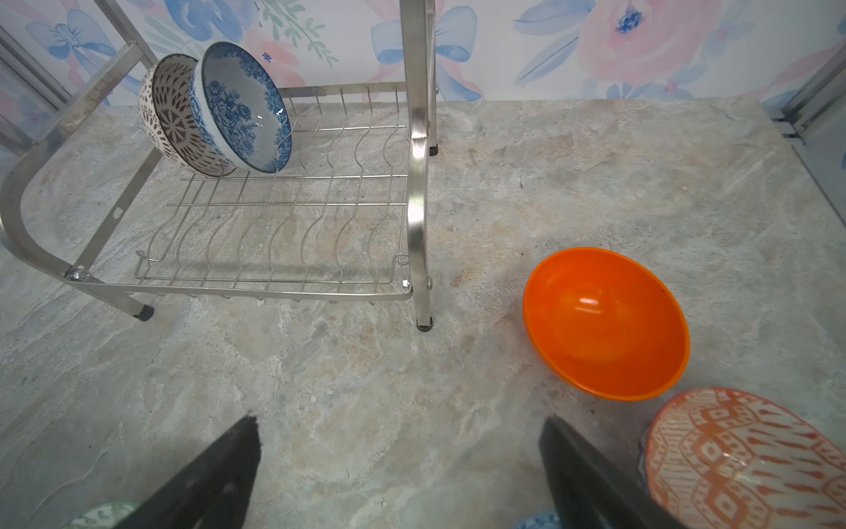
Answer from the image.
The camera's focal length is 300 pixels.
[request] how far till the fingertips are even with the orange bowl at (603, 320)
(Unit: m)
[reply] Something like 0.146 m.
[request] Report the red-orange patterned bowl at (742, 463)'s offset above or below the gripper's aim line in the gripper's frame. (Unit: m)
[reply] You'd move 0.098 m down.
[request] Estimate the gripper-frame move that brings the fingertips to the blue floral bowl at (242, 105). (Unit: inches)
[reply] It's 7.7 in to the left, 3.5 in up and 13.0 in forward.
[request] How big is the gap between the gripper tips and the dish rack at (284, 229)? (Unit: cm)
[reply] Around 32.7 cm, I'd say.
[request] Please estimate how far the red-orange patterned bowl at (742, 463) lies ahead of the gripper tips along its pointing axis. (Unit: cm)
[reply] 5.3 cm more.
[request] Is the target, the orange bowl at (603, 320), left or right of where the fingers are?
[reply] Pretty sure it's right.
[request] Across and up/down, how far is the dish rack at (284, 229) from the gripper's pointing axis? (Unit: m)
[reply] To center the dish rack at (284, 229) on the tool axis, the gripper moves 0.153 m to the left and 0.041 m down.
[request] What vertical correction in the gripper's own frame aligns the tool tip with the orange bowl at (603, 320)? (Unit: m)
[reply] In the tool frame, the vertical correction needed to align with the orange bowl at (603, 320) is 0.065 m down.
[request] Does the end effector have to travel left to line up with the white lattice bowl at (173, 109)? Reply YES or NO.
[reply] YES
